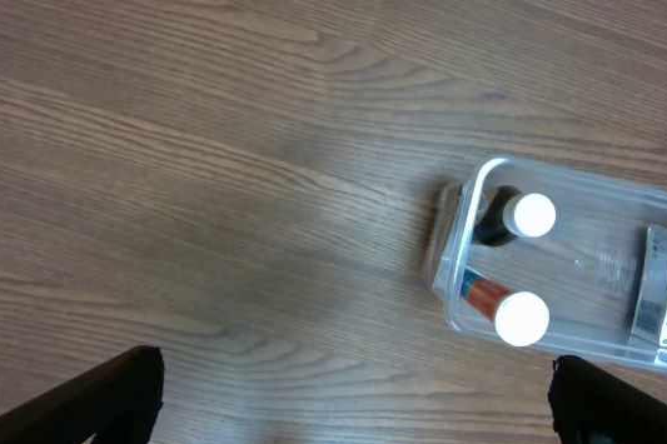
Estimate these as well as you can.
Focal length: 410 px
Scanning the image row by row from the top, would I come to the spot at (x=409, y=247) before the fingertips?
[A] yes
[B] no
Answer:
[A]
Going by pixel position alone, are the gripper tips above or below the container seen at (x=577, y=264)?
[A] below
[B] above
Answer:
[A]
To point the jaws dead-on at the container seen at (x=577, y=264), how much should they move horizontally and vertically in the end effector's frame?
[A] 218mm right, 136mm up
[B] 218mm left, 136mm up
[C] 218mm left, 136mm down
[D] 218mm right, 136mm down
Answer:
[D]
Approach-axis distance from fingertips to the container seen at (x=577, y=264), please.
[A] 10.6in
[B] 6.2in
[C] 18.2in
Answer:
[A]
